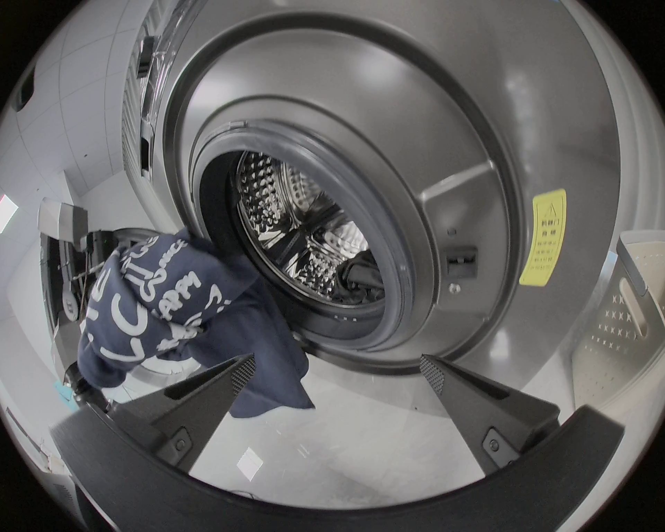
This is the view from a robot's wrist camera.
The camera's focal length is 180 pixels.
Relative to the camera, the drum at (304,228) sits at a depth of 22.3 inches.
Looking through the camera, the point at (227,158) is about 7.1 inches away.
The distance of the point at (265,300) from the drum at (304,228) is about 15.0 inches.
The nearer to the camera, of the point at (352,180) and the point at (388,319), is the point at (352,180).
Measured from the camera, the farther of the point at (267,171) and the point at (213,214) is the point at (267,171).
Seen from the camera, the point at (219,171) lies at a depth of 7.4 inches.
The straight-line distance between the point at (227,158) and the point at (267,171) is 11.7 inches.
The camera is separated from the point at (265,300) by 8.8 inches.
